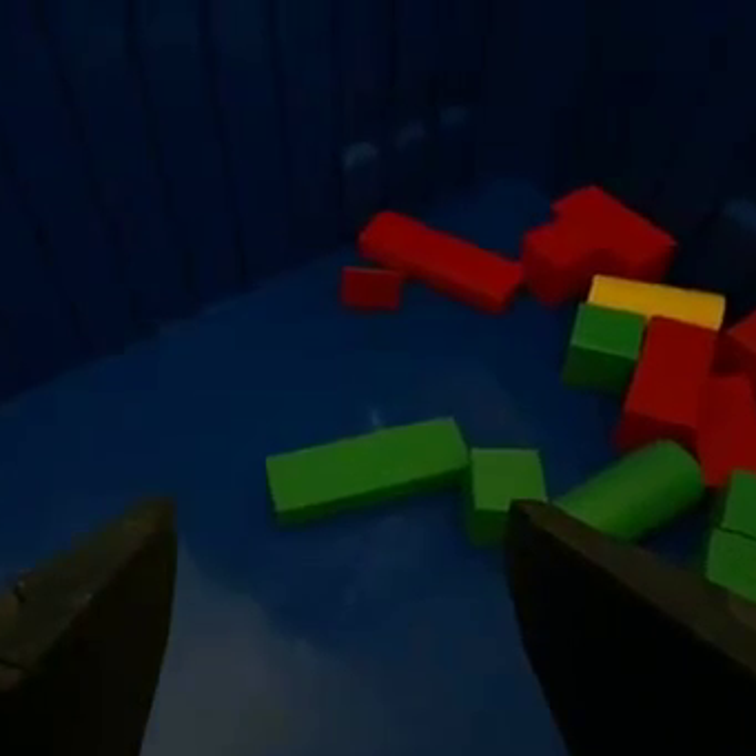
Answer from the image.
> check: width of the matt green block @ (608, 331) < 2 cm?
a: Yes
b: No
b
